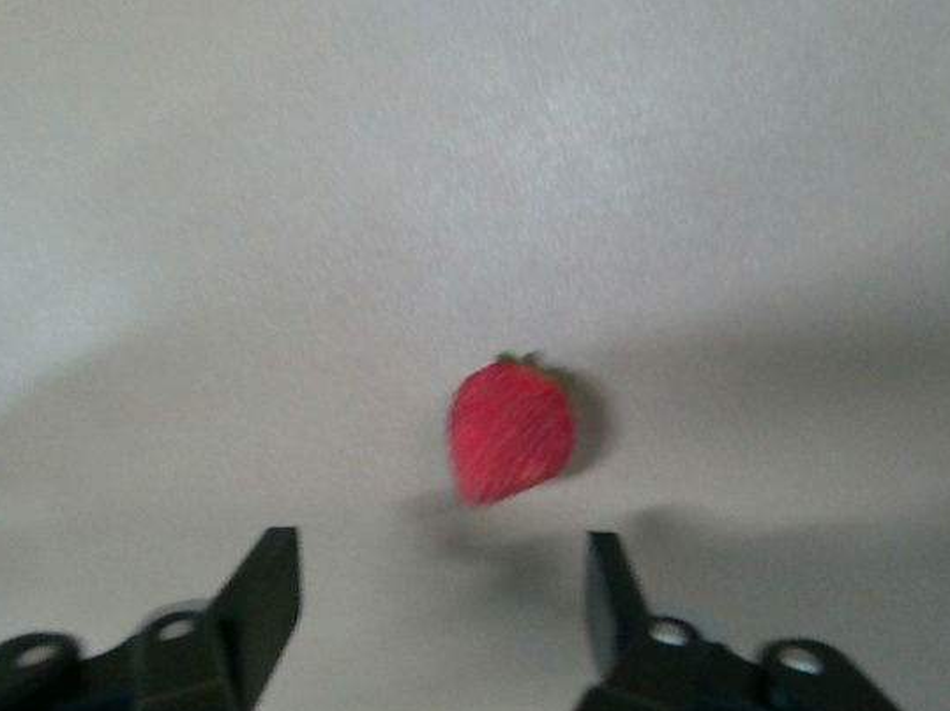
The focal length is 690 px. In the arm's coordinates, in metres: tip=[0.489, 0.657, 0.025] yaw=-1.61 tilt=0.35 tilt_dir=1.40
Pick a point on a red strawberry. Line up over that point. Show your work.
Red strawberry: pixel (509, 419)
Going straight down, the gripper lands at: (486, 518)
Gap right in the image ≈ 0.012 m
Gap up in the image ≈ 0.032 m
Image right, in the arm's axes = (cos(yaw), sin(yaw)) = (cos(-1.61), sin(-1.61)) = (-0.039, -0.999)
Image up, in the arm's axes = (-sin(yaw), cos(yaw)) = (0.999, -0.039)
Move = gap right · image right + gap up · image up = 0.012 · (-0.039, -0.999) + 0.032 · (0.999, -0.039) = (0.032, -0.013) m
Goal = tip + move = (0.489, 0.657) + (0.032, -0.013) = (0.521, 0.644) m
Length of the move = √(0.032² + (-0.013)²) = 0.035 m
Already lined up (within 0.02 m)? 0.035 ≥ 0.02, so no
